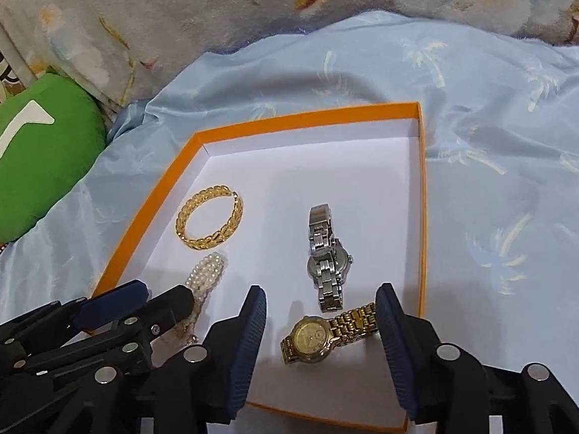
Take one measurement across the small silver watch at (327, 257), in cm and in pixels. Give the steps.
True span ≈ 2.5 cm
Edges: (309, 257), (352, 258)
Span in pixels = √((352 - 309)² + (258 - 257)²) = 43 px
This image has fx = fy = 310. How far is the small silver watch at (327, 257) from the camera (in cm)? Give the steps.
Depth = focal length · true span / span in pixels = 310 · 2.5 / 43 = 18.0 cm
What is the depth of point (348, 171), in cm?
22.2
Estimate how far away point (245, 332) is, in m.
0.092
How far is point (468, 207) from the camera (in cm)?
17.6
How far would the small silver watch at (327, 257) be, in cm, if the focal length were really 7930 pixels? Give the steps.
Depth = focal length · true span / span in pixels = 7930 · 2.5 / 43 = 461.0 cm
